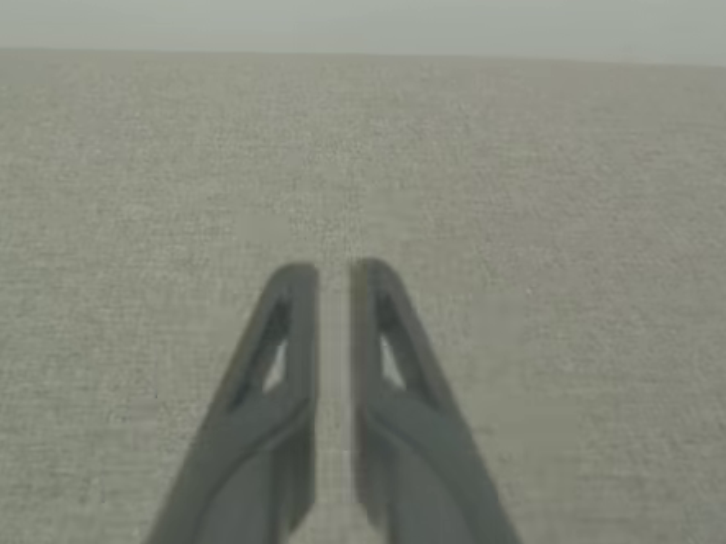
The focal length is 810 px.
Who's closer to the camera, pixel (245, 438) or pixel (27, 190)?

Pixel (245, 438) is the nearer one.

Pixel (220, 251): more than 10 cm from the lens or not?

Yes

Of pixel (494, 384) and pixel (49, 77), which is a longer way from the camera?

Pixel (49, 77) is deeper.

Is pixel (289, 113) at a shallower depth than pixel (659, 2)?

Yes

